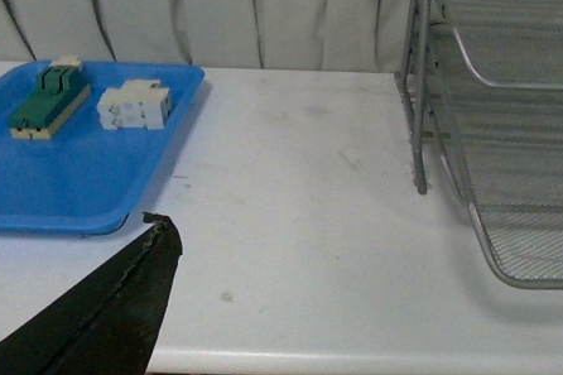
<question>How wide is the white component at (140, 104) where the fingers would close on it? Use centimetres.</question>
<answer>8.7 cm</answer>
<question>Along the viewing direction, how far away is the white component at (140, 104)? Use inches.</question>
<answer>24.1 in</answer>
